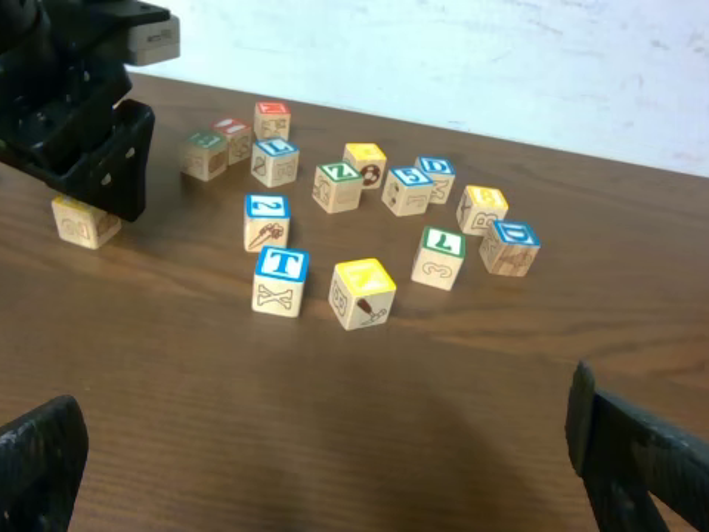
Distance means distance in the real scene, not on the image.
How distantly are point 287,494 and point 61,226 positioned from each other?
0.748 ft

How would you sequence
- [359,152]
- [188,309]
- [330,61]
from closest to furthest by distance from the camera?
[188,309] → [359,152] → [330,61]

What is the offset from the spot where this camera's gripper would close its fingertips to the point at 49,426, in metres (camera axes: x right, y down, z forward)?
(-0.045, -0.007, -0.017)

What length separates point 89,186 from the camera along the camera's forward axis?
240 mm

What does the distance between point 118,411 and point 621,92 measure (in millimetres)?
577

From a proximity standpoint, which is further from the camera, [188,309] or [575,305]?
[575,305]

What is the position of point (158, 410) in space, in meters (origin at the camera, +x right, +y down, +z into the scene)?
(-0.097, 0.072, 0.231)

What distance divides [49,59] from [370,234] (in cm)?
23.9

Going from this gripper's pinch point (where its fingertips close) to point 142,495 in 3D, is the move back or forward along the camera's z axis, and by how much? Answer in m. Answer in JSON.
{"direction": "forward", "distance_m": 0.105}

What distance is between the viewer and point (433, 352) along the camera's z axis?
29.7 centimetres

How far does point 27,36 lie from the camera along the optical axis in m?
0.21

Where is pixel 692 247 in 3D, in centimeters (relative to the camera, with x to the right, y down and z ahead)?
(30.7, -1.7, 45.5)

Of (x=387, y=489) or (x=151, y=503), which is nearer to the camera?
(x=151, y=503)

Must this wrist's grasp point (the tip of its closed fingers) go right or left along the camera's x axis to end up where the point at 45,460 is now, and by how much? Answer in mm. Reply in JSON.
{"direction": "left", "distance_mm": 44}

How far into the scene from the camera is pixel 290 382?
259 millimetres

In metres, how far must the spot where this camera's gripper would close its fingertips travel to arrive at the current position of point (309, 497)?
0.14

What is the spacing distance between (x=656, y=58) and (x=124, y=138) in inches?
21.06

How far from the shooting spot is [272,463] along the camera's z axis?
8.77 inches

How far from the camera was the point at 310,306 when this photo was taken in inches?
12.05

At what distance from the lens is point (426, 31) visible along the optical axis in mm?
516

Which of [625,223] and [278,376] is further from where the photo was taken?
[625,223]

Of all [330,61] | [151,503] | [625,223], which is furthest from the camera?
[330,61]

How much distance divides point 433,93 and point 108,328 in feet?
1.44

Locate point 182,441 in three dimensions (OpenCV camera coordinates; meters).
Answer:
(-0.082, 0.083, 0.222)

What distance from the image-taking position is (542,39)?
0.51 metres

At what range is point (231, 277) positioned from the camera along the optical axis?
0.31 meters

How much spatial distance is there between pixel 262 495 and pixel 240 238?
188 millimetres
